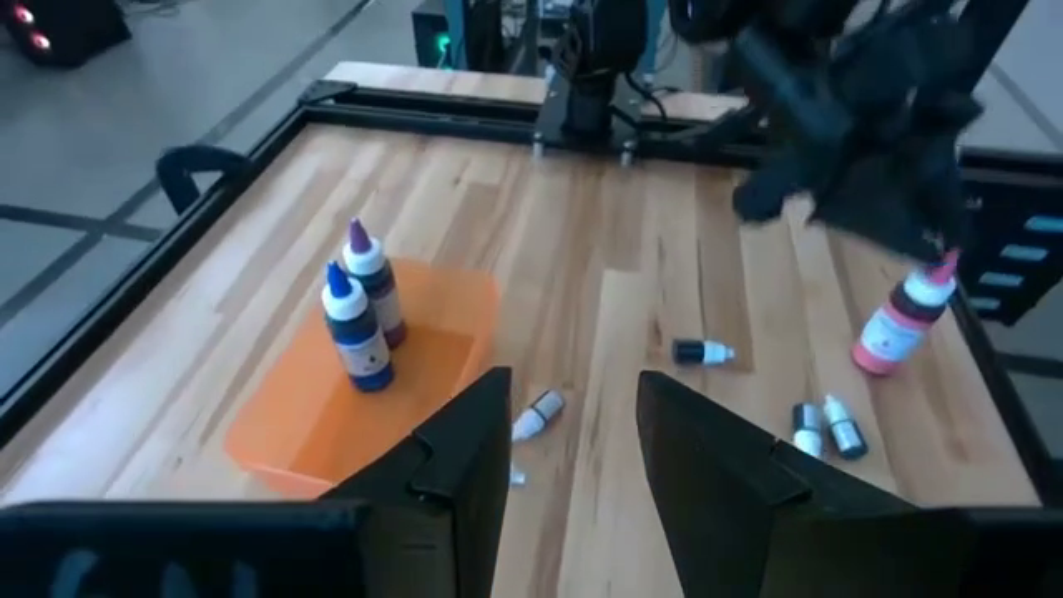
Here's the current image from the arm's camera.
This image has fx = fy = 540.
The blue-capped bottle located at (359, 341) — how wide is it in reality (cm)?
3.1 centimetres
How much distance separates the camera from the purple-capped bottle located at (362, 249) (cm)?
38.8 centimetres
